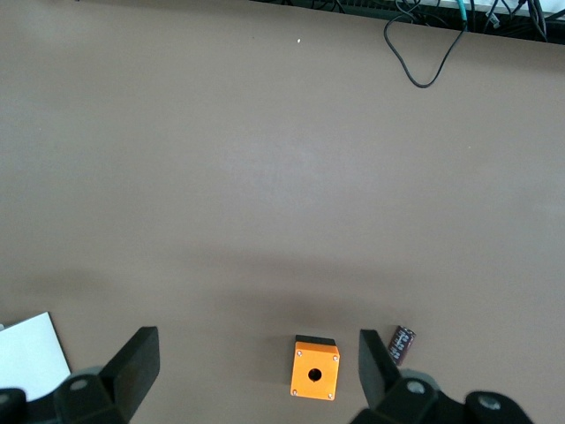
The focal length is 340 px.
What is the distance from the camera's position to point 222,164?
1.989ft

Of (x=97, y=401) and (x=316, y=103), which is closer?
(x=97, y=401)

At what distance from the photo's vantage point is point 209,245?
2.006ft

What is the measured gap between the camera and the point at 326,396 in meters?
0.556

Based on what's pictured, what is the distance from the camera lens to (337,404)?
2.026 feet

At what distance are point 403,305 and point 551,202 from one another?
0.317 meters

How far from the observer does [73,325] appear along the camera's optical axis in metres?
0.623

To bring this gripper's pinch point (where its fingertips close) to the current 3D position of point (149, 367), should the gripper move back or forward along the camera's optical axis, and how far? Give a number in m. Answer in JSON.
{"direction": "back", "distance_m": 0.024}

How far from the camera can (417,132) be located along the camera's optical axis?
597 millimetres

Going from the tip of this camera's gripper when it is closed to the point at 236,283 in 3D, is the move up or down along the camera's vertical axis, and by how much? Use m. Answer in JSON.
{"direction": "down", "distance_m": 0.065}

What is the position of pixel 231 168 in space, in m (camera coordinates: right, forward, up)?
(-0.094, 0.606, 0.080)

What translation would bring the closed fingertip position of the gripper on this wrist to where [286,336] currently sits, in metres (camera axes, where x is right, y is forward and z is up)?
(0.014, 0.451, -0.163)

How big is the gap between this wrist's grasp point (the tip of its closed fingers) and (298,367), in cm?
43.8

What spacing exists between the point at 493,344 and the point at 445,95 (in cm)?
45.1

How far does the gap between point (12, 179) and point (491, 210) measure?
0.861m

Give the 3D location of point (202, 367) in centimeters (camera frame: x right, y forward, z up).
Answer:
(-15.0, 62.0, -28.2)

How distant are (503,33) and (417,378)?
0.716m

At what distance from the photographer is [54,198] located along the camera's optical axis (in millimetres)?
615

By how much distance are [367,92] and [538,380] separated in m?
0.598

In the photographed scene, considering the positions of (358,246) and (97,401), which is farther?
(358,246)

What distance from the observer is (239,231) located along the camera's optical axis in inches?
23.99

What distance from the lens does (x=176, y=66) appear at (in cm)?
60.3

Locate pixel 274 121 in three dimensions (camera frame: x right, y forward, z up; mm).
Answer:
(-19, 602, 162)

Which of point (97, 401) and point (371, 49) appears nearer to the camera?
point (97, 401)

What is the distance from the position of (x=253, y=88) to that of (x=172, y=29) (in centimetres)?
17.9
